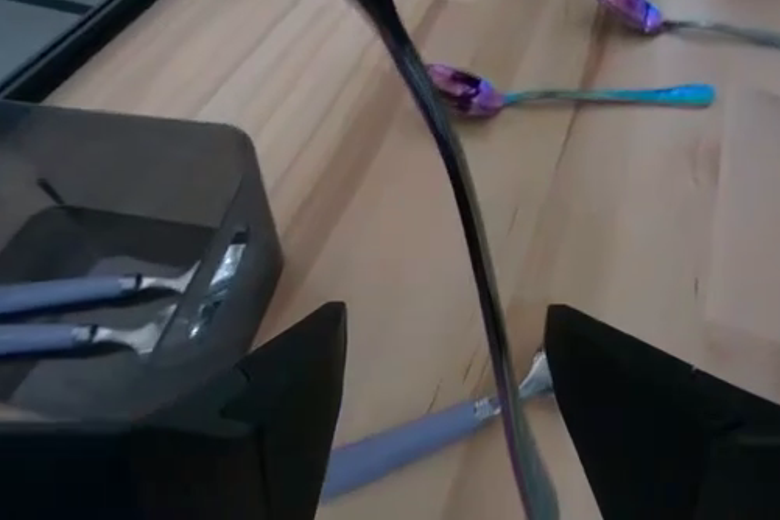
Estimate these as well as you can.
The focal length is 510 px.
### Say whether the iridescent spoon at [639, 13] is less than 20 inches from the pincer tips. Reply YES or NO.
YES

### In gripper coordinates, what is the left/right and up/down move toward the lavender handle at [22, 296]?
left: 8.8 inches, then down: 2.6 inches

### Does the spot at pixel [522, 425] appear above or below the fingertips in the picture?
below

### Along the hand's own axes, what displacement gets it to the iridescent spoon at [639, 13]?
right: 6.5 inches, then up: 3.6 inches, then forward: 12.8 inches

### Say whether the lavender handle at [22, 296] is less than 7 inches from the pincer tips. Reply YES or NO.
NO

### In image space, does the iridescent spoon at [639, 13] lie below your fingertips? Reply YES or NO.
NO

